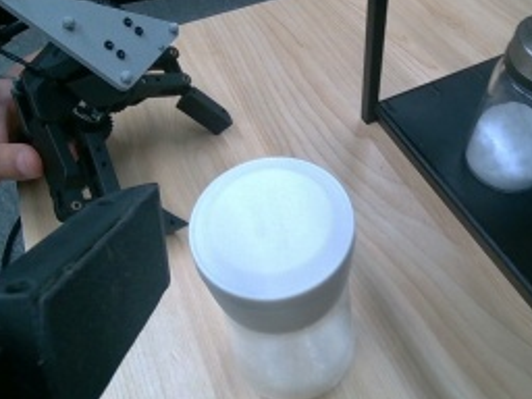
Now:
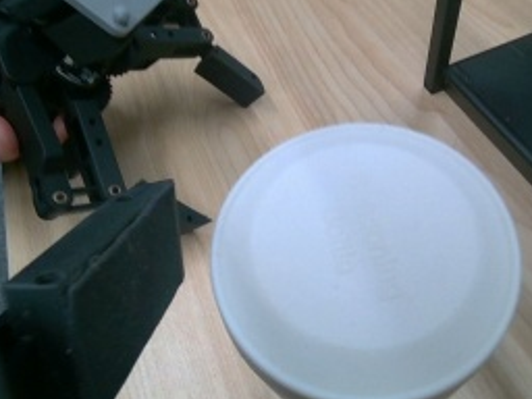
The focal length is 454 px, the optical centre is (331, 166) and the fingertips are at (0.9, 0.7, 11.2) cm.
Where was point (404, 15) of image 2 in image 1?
[349, 58]
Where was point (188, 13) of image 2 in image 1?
[171, 61]
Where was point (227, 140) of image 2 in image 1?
[202, 160]
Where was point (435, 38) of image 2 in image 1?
[365, 81]
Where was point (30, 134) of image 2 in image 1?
[54, 158]
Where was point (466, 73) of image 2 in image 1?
[392, 108]
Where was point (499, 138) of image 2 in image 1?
[415, 159]
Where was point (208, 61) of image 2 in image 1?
[187, 98]
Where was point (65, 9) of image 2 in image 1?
[85, 71]
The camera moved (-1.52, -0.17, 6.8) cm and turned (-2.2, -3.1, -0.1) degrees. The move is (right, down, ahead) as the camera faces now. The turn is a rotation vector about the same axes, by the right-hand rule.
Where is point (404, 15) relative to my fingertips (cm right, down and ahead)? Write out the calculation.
Same point in image 1: (349, 58)
Lens distortion: small
Without the rotation = (349, 58) rotated by (2.2, 3.1, 0.1) degrees = (374, 39)
Parallax in x = 374 − 404 = -30 px
Pixels from centre = 374 − 331 = 43 px
Depth = (focal length × move right − pixels from centre × move ahead) / parallax = (454 × (-1.52) − 43 × 6.8) / (-30) = (-690.08 − 292.4) / (-30) = -982.48 / (-30) = 32.7 cm
Right of the camera = (x − centre x) × depth / focal length = (404 − 331) × 32.7 / 454 = 5.3 cm
Down from the camera = (y − centre y) × depth / focal length = (15 − 166) × 32.7 / 454 = -10.9 cm
Offset = (right, down, depth) − fingertips = (5.3, -10.9, 32.7) − (0.9, 0.7, 11.2) = (4.4, -11.6, 21.5) cm
If I closed now, would that point be between the fingertips? no
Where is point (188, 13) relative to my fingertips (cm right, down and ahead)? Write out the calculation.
Same point in image 1: (171, 61)
Lens distortion: small
Without the rotation = (171, 61) rotated by (2.2, 3.1, 0.1) degrees = (197, 44)
Parallax in y = 44 − 13 = 31 px
Pixels from centre = 44 − 166 = -122 px
Depth = (focal length × move down − pixels from centre × move ahead) / parallax = (454 × (-0.17) − (-122) × 6.8) / 31 = (-77.18 − (-829.6)) / 31 = 752.42 / 31 = 24.3 cm
Right of the camera ≈ -7.8 cm
Down from the camera ≈ -8.3 cm
Offset = (right, down, depth) − fingertips = (-7.8, -8.3, 24.3) − (0.9, 0.7, 11.2) = (-8.7, -9.0, 13.1) cm
If I closed now, would that point be between the fingertips? no
